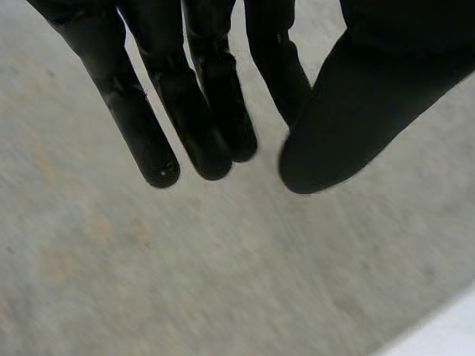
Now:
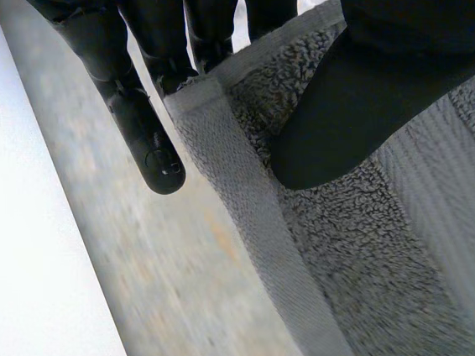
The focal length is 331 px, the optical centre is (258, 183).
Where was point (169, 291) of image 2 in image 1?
out of view
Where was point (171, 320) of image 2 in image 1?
out of view
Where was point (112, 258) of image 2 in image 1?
out of view
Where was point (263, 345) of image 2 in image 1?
[60, 257]
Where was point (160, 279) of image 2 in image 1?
out of view
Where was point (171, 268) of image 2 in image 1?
out of view
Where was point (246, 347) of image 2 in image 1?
[44, 257]
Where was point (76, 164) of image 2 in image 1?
out of view
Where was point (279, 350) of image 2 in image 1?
[73, 263]
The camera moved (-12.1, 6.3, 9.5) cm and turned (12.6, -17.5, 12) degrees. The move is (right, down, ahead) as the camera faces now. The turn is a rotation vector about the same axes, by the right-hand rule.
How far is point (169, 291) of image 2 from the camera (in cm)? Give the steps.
Match in image 1: out of view, so can't triangulate
Depth by eye ≈ 53.9 cm
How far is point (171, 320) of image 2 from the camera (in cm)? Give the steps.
Match in image 1: out of view, so can't triangulate
Depth by eye ≈ 51.9 cm
